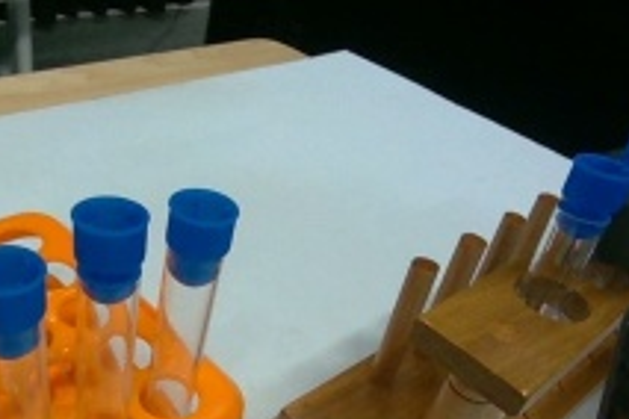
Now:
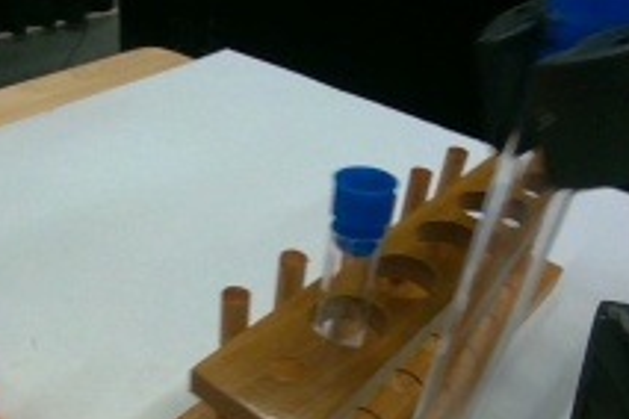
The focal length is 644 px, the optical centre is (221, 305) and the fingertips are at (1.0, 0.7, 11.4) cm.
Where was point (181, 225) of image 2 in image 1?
[313, 206]
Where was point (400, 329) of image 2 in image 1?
[602, 312]
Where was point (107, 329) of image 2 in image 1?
[251, 290]
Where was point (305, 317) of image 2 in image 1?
[512, 289]
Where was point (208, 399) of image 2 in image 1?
[429, 350]
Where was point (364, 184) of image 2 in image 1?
[605, 167]
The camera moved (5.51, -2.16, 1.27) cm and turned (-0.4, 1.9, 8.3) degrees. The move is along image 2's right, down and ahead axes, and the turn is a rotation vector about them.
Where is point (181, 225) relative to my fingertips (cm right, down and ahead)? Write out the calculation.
Match in image 1: (313, 206)
Lens distortion: small
Corrected for the turn = (313, 206) rotated by (0.4, -1.9, -8.3) degrees = (276, 191)
Disparity in x = 276 − 181 = 95 px
Pixels from centre = 276 − 221 = 55 px
Depth = (focal length × move right − pixels from centre × move ahead) / disparity = (644 × 5.51 − 55 × 1.27) / 95 = (3548.44 − 69.85) / 95 = 3478.59 / 95 = 36.6 cm
Right of the camera = (x − centre x) × depth / focal length = (181 − 221) × 36.6 / 644 = -2.3 cm
Down from the camera = (y − centre y) × depth / focal length = (225 − 305) × 36.6 / 644 = -4.5 cm
From the fingertips = (right, down, depth) − fingertips = (-2.3, -4.5, 36.6) − (1.0, 0.7, 11.4) = (-3.3, -5.2, 25.2) cm
Between the fingers? no
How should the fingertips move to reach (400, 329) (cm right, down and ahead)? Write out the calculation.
Match in image 1: (602, 312)
Lens distortion: small
Corrected for the turn = (602, 312) rotated by (0.4, -1.9, -8.3) degrees = (571, 255)
Disparity in x = 571 − 400 = 171 px
Pixels from centre = 571 − 221 = 350 px
Depth = (focal length × move right − pixels from centre × move ahead) / disparity = (644 × 5.51 − 350 × 1.27) / 171 = (3548.44 − 444.5) / 171 = 3103.94 / 171 = 18.2 cm
Right of the camera = (x − centre x) × depth / focal length = (400 − 221) × 18.2 / 644 = 5.1 cm
Down from the camera = (y − centre y) × depth / focal length = (329 − 305) × 18.2 / 644 = 0.7 cm
From the fingertips = (right, down, depth) − fingertips = (5.1, 0.7, 18.2) − (1.0, 0.7, 11.4) = (4.1, 0.0, 6.8) cm
Between the fingers? no
